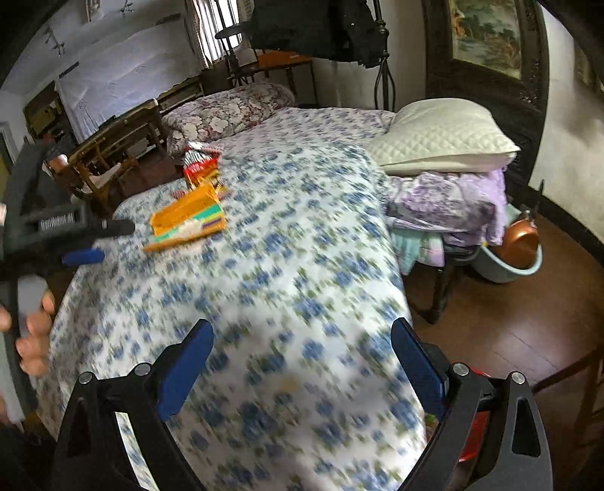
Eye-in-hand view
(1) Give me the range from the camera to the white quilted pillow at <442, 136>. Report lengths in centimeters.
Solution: Around 35.7 cm.
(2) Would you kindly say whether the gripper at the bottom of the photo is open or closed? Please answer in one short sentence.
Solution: The gripper is open.
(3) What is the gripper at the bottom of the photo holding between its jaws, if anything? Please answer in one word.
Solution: Nothing
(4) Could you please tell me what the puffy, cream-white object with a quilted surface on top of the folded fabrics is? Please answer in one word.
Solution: Pillow
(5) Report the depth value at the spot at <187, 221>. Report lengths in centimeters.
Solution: About 25.5 cm from the camera.
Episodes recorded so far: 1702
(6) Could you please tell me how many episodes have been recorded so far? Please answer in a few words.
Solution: 1702 episodes
